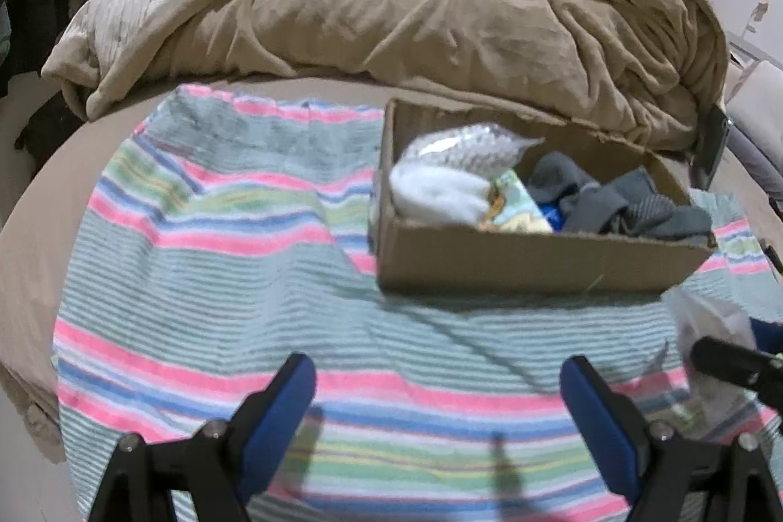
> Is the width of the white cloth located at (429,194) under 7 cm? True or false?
true
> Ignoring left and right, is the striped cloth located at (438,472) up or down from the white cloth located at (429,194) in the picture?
down
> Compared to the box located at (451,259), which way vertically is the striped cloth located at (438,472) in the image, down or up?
down
